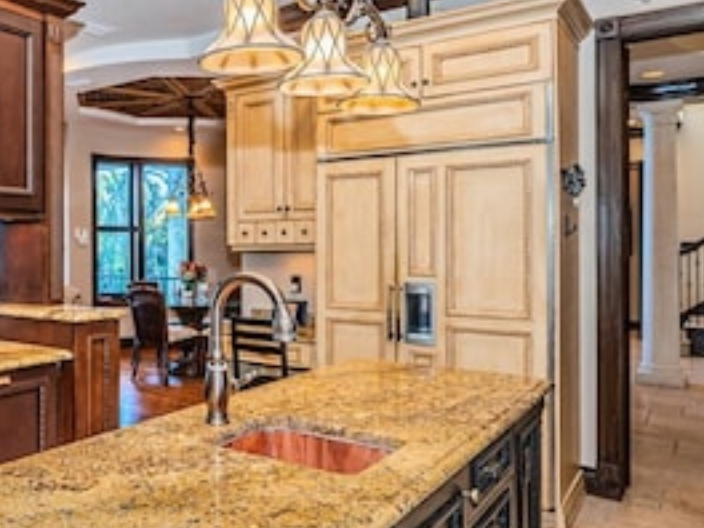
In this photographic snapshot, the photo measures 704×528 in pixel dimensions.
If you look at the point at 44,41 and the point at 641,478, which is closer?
the point at 44,41

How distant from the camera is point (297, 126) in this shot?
16.0 feet

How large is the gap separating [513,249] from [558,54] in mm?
919

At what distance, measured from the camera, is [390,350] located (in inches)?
159

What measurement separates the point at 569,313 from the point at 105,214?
6.73 m

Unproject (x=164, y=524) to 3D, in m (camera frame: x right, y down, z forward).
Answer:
(-0.31, 0.43, 1.17)

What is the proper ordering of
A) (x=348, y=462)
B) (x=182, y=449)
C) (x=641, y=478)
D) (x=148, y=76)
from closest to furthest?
(x=182, y=449), (x=348, y=462), (x=641, y=478), (x=148, y=76)

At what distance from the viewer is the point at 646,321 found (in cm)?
833

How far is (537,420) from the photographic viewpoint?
8.09ft

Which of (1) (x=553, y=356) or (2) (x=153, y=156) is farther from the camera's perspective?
(2) (x=153, y=156)

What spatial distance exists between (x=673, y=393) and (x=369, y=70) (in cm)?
644

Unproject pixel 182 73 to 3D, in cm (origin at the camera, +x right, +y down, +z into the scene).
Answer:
(-144, -161, 604)

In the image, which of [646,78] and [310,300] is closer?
[310,300]

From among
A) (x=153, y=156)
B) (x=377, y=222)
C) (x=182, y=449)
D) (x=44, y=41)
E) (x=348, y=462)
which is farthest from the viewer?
(x=153, y=156)

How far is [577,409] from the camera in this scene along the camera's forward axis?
4.28 metres

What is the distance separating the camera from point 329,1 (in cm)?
202

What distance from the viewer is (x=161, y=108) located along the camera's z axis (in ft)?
27.9

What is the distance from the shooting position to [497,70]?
3799 mm

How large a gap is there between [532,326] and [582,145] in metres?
1.18

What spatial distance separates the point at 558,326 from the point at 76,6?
2.80m

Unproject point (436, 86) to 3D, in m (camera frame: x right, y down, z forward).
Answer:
(0.37, -0.89, 3.92)

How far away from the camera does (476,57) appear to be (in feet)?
12.6

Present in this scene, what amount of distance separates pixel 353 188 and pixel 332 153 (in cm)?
24
